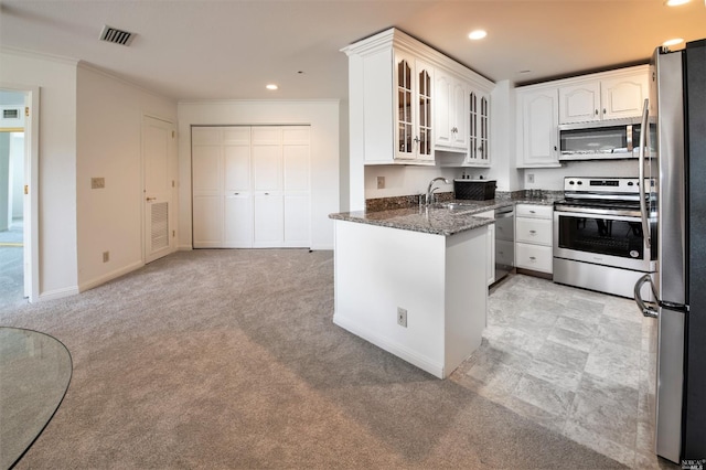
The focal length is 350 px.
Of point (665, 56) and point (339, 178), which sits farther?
point (339, 178)

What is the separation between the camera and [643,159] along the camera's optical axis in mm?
1524

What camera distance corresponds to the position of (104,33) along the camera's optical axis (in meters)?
2.87

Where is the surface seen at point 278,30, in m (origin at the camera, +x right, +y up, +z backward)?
(-0.61, 1.67, -2.84)

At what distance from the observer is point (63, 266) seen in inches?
141

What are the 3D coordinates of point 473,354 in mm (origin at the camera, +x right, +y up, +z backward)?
(807, -800, -2318)

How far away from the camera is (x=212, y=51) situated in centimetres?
332

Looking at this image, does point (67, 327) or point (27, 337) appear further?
point (67, 327)

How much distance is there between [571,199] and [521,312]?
1.77m

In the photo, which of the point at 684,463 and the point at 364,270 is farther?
the point at 364,270

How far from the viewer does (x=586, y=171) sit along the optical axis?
167 inches

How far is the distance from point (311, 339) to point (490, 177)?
3.21 m

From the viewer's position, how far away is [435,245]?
6.66ft

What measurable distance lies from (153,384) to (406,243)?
5.59 feet

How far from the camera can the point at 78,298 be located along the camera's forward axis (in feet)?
11.4

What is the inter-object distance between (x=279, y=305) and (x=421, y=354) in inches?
63.1

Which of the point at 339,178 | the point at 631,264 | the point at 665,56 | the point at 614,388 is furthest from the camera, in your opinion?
the point at 339,178

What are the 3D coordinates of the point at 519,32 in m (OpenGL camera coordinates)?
(1.38, 1.69, -2.89)

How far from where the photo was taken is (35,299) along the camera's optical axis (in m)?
3.39

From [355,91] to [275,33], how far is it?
81 cm

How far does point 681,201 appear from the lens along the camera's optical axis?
129 centimetres

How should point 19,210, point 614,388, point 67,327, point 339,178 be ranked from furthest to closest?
point 19,210 > point 339,178 > point 67,327 > point 614,388

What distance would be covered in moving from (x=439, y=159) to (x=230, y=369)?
10.4 feet
